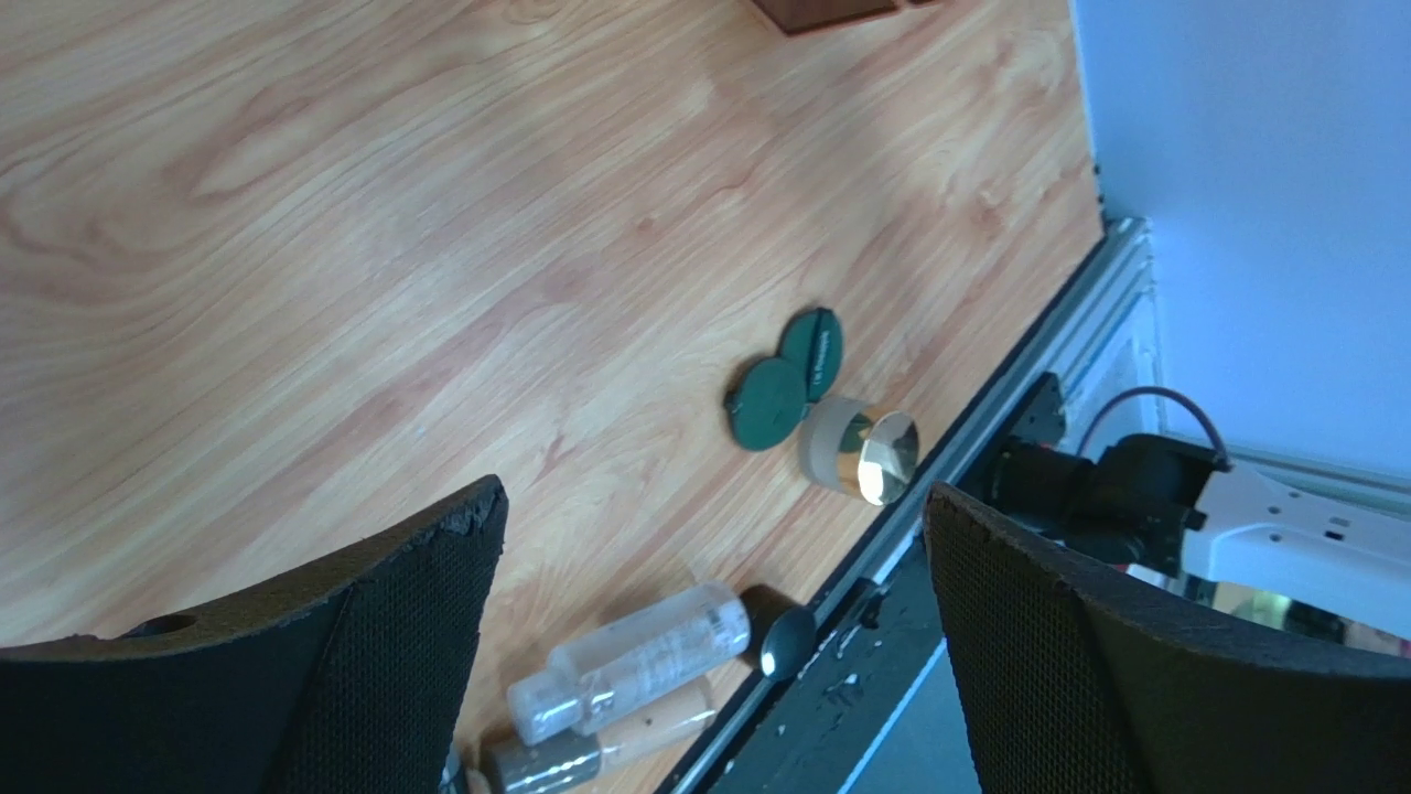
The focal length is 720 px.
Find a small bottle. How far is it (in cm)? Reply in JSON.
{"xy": [629, 663], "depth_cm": 32.0}
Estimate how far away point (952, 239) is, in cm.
48.2
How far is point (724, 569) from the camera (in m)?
0.400
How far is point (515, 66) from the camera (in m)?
0.273
